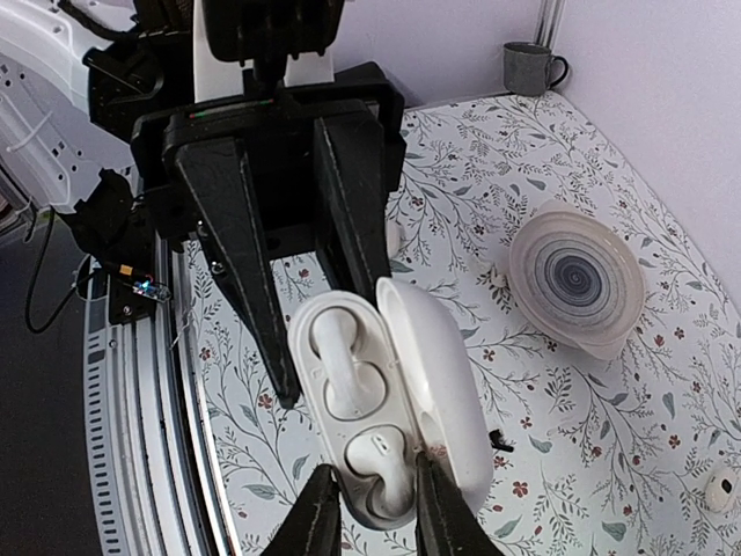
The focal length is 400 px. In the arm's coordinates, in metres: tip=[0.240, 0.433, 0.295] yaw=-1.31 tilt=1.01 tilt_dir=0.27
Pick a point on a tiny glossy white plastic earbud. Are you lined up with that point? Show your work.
Tiny glossy white plastic earbud: at (374, 452)
Spot straight below the gripper: (377, 477)
Gap right in the picture ≈ -0.001 m
Gap up in the picture ≈ 0.005 m
Picture right, in the arm's axes = (cos(yaw), sin(yaw)) = (cos(-1.31), sin(-1.31)) = (0.258, -0.966)
Picture up, in the arm's axes = (-sin(yaw), cos(yaw)) = (0.966, 0.258)
Move = gap right * picture right + gap up * picture up = -0.001 * (0.258, -0.966) + 0.005 * (0.966, 0.258) = (0.005, 0.002) m
Target = tip + move = (0.240, 0.433) + (0.005, 0.002) = (0.245, 0.435) m
Distance to move = sqrt(0.005^2 + 0.002^2) = 0.005 m
Lined up (within 0.02 m)? 0.005 < 0.02, so yes
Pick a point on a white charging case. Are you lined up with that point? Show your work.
White charging case: at (410, 338)
Spot straight below the gripper: (377, 477)
Gap right in the picture ≈ 0.009 m
Gap up in the picture ≈ 0.029 m
Picture right, in the arm's axes = (cos(yaw), sin(yaw)) = (cos(-1.31), sin(-1.31)) = (0.258, -0.966)
Picture up, in the arm's axes = (-sin(yaw), cos(yaw)) = (0.966, 0.258)
Move = gap right * picture right + gap up * picture up = 0.009 * (0.258, -0.966) + 0.029 * (0.966, 0.258) = (0.030, -0.001) m
Target = tip + move = (0.240, 0.433) + (0.030, -0.001) = (0.270, 0.432) m
Distance to move = sqrt(0.030^2 + (-0.001)^2) = 0.030 m
Lined up (within 0.02 m)? 0.030 >= 0.02, so no
